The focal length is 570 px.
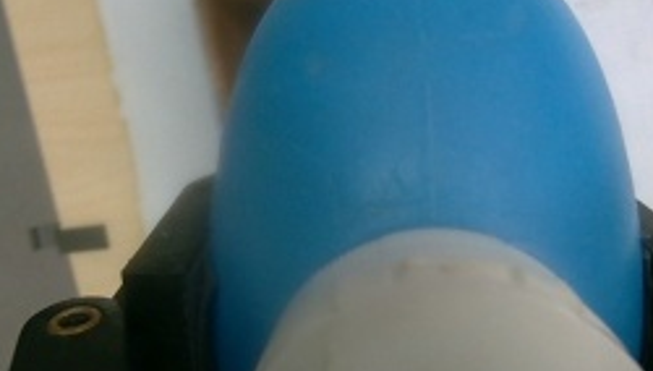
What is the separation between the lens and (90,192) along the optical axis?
0.46 meters

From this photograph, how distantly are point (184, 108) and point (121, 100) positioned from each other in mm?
51

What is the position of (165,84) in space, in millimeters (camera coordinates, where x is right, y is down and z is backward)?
(-121, -76, -427)

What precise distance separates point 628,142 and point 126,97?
373 mm

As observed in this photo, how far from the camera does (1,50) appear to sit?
106.8cm

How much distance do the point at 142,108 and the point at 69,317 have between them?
1.266 ft

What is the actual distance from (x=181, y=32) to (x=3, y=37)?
833mm

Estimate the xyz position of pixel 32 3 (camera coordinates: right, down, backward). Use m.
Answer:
(-0.224, -0.139, -0.431)

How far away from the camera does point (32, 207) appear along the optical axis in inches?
43.85

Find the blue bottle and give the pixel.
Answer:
(427, 118)

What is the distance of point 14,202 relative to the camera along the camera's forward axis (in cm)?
111.5

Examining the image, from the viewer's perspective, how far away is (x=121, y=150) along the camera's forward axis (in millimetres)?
447

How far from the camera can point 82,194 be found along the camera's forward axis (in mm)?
459

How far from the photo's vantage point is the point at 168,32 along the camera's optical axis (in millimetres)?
420

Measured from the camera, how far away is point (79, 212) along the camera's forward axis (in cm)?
46.3
